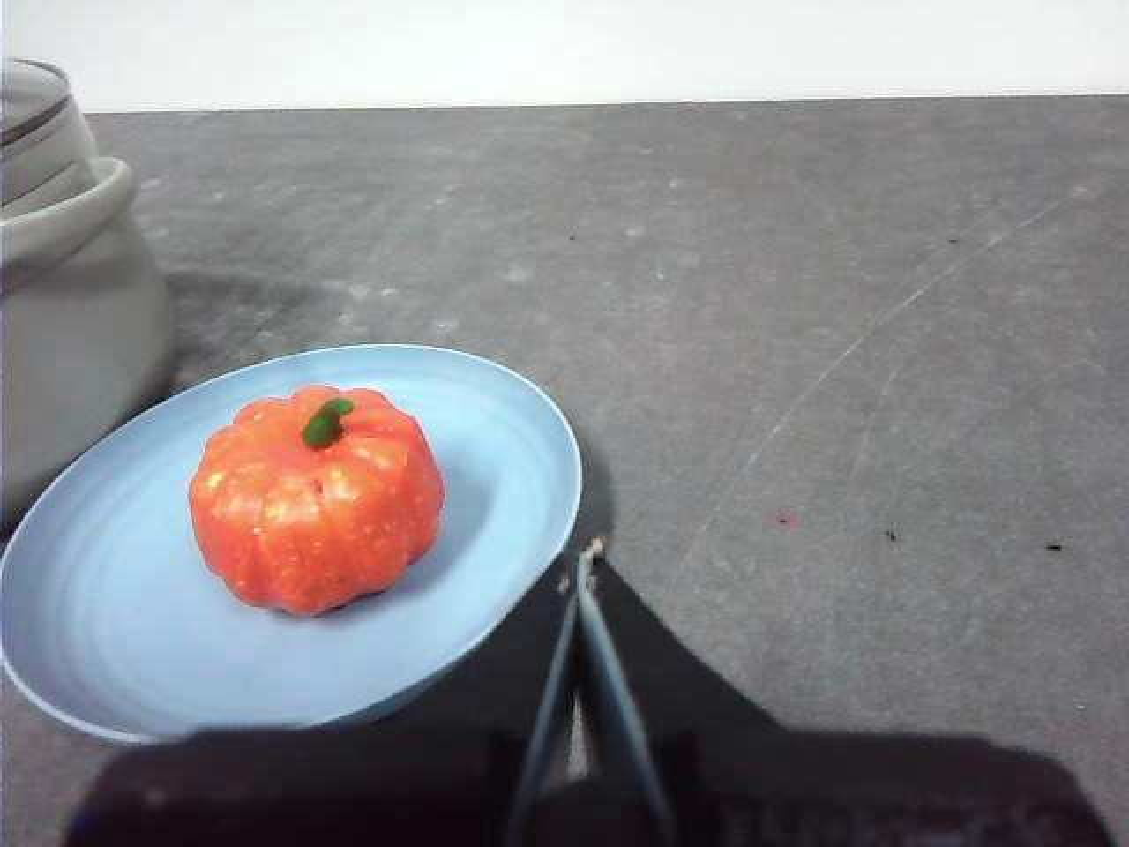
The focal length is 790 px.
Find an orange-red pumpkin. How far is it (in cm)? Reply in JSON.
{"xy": [316, 498], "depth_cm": 24.1}
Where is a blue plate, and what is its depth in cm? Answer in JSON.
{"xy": [106, 599], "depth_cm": 27.9}
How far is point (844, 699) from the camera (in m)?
0.236
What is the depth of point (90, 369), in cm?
30.6
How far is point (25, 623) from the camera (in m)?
0.255
